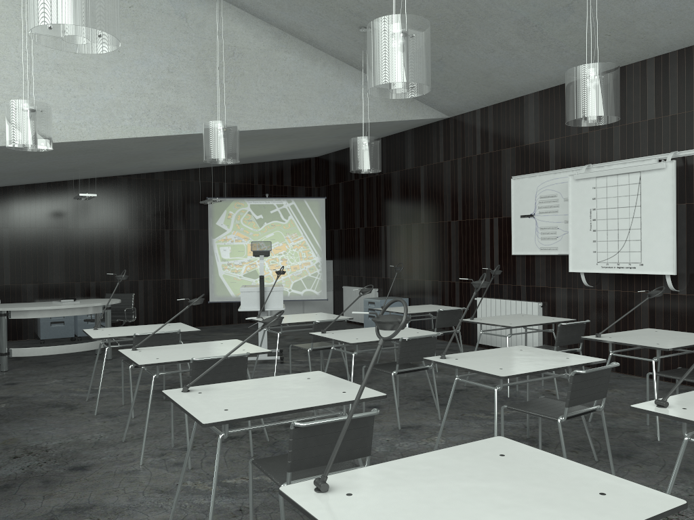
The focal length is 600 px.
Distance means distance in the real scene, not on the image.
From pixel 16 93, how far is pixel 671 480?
20.3ft

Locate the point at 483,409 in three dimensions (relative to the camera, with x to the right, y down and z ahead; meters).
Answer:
(1.15, 1.26, 5.06)

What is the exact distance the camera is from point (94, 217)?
9.93 m

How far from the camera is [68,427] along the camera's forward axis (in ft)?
15.3

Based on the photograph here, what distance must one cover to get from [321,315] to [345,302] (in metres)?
4.64

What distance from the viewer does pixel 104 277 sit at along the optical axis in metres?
10.0

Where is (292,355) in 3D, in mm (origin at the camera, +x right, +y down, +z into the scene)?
(-703, 1236, 7746)

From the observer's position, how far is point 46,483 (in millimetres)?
3555

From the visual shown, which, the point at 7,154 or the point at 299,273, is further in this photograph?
the point at 299,273

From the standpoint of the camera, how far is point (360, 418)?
8.08 ft

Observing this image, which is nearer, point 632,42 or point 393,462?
point 393,462

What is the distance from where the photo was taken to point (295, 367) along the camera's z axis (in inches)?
273

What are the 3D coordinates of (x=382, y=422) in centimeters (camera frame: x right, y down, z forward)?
(28, 127, 472)

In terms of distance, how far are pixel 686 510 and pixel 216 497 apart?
248 cm

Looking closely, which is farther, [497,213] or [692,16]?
[497,213]

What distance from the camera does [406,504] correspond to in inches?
65.1

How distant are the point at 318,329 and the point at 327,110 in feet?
10.6

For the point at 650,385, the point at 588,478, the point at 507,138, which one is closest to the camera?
the point at 588,478

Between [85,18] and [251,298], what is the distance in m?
4.94

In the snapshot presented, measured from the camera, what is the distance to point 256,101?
7134 millimetres

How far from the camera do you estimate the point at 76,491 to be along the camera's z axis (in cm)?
343

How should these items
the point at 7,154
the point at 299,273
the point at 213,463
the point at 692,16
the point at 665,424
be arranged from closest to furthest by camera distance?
the point at 213,463, the point at 665,424, the point at 692,16, the point at 7,154, the point at 299,273

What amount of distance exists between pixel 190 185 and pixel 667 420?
8473 mm
